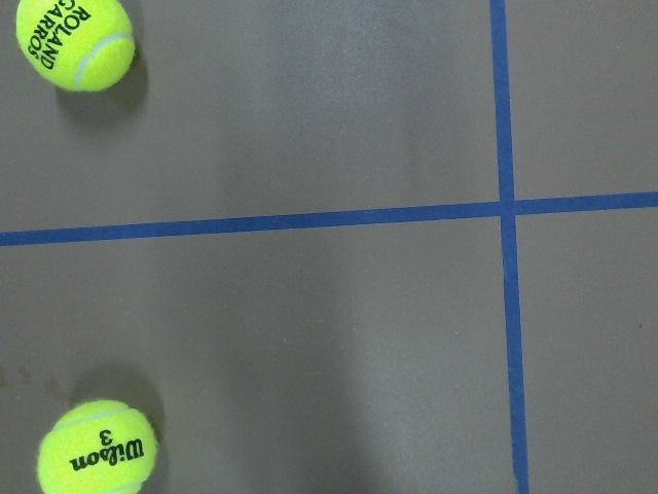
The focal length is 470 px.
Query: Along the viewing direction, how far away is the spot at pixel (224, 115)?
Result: Depth: 336 millimetres.
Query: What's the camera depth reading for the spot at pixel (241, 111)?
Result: It's 335 millimetres away.
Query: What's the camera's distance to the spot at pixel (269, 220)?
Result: It's about 336 millimetres away.
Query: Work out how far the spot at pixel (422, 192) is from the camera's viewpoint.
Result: About 328 millimetres.
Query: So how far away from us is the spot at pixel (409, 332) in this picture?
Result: It's 330 millimetres away.
